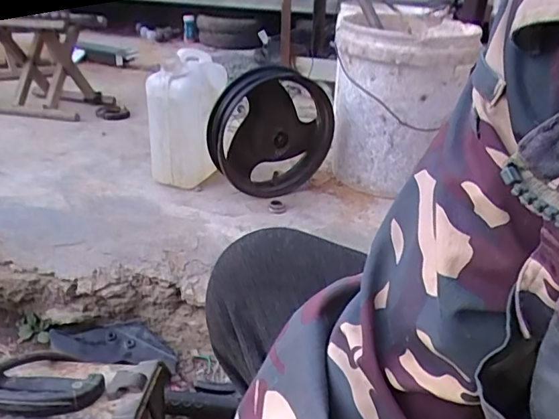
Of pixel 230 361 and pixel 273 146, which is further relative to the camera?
pixel 273 146

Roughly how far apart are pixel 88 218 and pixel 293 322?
2.472 feet

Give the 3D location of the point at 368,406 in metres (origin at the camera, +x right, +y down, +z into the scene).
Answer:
(0.056, 0.123, 0.314)

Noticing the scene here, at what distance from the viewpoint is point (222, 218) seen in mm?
1012

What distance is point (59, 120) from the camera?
4.265 feet

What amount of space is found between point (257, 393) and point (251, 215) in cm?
67.2

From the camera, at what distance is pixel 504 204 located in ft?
0.79

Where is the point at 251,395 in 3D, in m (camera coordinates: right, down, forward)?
(-0.020, 0.135, 0.366)

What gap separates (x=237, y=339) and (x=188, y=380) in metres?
0.54

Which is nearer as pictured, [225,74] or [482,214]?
[482,214]

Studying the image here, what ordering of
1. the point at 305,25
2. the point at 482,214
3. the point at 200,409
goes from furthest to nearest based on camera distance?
the point at 305,25, the point at 200,409, the point at 482,214

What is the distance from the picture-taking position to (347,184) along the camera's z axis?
1.13 meters

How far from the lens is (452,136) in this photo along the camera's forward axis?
11.15 inches

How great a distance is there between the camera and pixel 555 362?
22.0 cm

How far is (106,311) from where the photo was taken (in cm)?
93.4

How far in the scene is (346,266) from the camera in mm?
412

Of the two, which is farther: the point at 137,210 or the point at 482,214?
the point at 137,210

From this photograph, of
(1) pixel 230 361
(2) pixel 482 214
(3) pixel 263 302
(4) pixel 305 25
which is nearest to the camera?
(2) pixel 482 214

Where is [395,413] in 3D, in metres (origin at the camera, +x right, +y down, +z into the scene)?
(0.069, 0.121, 0.298)

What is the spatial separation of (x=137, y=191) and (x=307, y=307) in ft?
2.59

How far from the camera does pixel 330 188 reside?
1129mm

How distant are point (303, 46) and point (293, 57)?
90 millimetres

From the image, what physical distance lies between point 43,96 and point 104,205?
60.9 centimetres
